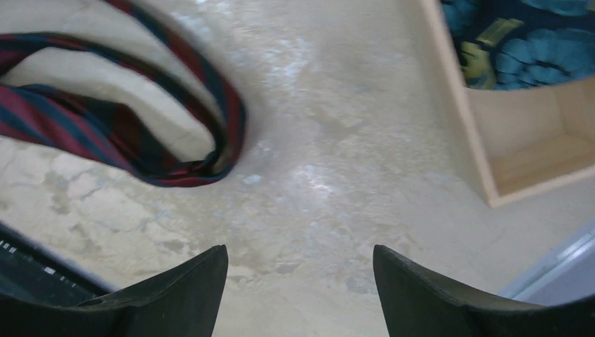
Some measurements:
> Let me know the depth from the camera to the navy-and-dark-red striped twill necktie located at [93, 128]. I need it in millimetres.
236 mm
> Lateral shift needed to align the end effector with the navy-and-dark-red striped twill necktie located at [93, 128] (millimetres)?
Left by 160 mm
